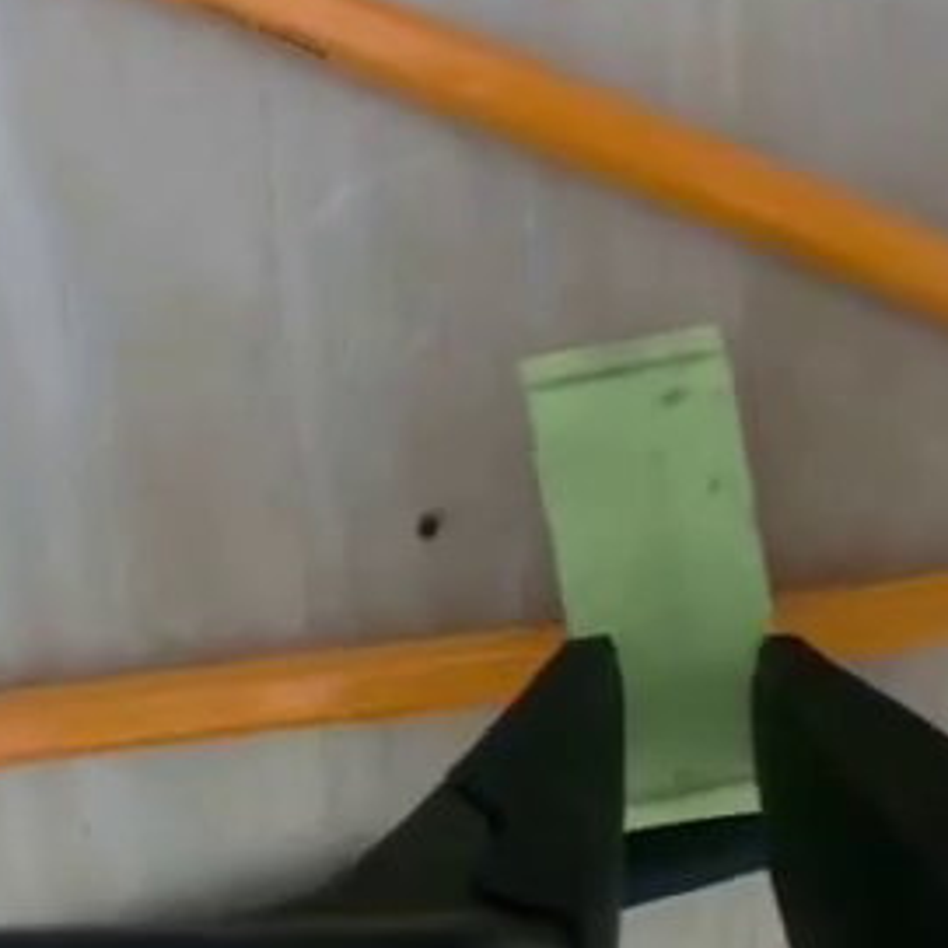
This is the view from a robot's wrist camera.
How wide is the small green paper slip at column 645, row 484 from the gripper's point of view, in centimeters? around 1.9 cm
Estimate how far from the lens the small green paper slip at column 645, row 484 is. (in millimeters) around 105 mm
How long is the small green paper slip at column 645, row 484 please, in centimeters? around 4.6 cm
